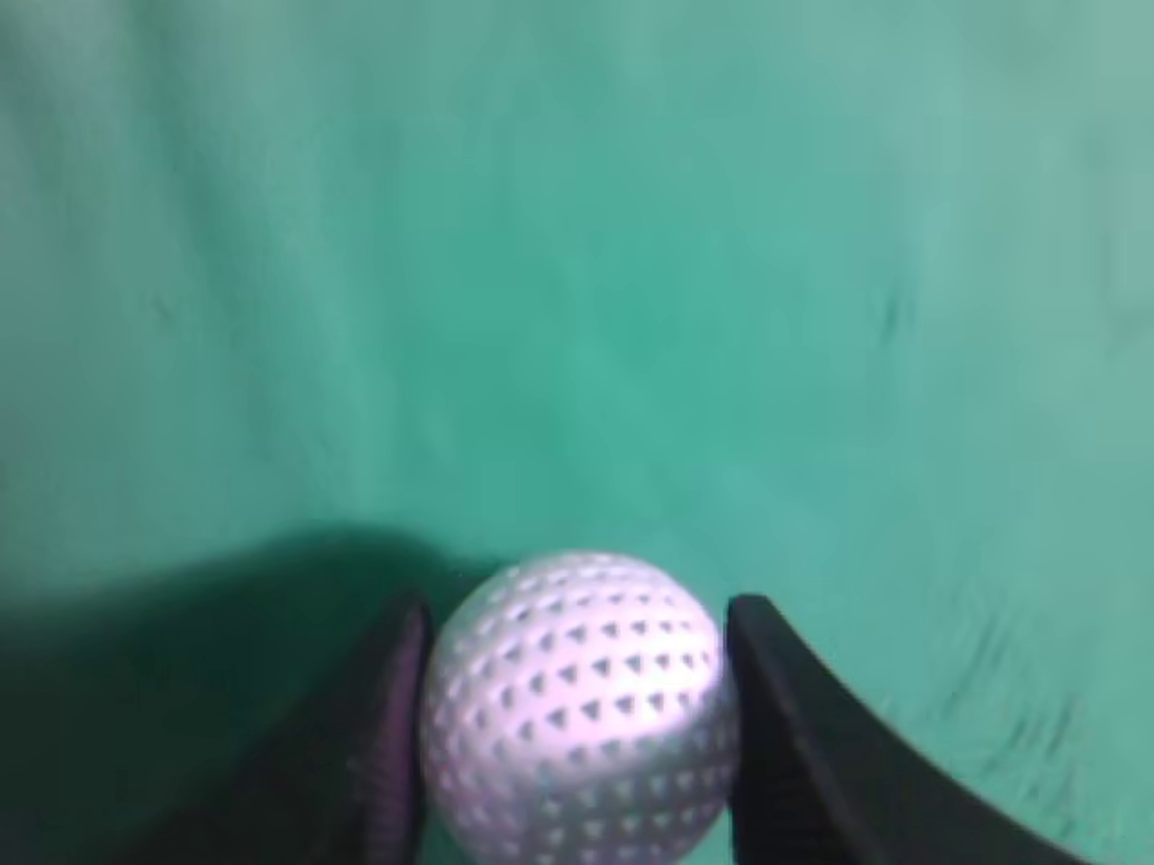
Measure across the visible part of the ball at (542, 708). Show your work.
True size ≈ 3.5 cm
Opposite edges: (422, 708), (736, 708)
Apparent size = 736 - 422 = 314 px
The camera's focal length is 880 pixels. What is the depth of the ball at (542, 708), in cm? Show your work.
Distance from the camera = focal length × true size / apparent size = 880 × 3.5 / 314 = 9.8 cm
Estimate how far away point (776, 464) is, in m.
0.176
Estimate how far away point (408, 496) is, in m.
0.181
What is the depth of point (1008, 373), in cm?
17.0
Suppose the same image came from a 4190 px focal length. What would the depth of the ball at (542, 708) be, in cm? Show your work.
Distance from the camera = focal length × true size / apparent size = 4190 × 3.5 / 314 = 46.7 cm
